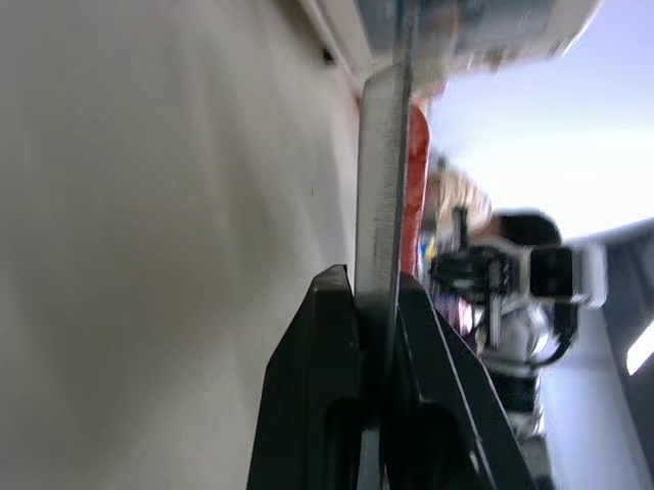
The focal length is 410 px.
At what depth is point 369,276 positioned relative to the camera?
0.065 m

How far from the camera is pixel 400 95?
6.0 centimetres

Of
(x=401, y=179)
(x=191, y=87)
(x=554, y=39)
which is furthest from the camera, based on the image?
(x=554, y=39)

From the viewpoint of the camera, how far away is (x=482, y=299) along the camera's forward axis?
346 mm

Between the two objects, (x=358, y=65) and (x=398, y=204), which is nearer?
(x=398, y=204)

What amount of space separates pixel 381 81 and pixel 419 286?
37mm

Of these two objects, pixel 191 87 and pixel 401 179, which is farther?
pixel 191 87

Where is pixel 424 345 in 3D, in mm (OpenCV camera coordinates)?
(15, 15, 62)

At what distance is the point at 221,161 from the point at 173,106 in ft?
0.078

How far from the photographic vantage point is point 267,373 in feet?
0.207

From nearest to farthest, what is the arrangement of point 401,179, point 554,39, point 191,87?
point 401,179 → point 191,87 → point 554,39

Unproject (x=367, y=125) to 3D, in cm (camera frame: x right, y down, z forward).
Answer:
(0.7, -1.9, 6.4)

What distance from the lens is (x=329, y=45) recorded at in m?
0.260

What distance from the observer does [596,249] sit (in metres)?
0.311

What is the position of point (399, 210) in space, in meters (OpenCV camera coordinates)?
(0.011, -0.006, 0.061)

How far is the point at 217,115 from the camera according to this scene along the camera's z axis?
5.18 inches

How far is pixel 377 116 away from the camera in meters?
0.062

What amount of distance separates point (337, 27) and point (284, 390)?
241mm

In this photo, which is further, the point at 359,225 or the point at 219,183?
the point at 219,183

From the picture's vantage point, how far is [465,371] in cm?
6.2

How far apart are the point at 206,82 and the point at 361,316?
0.325 feet
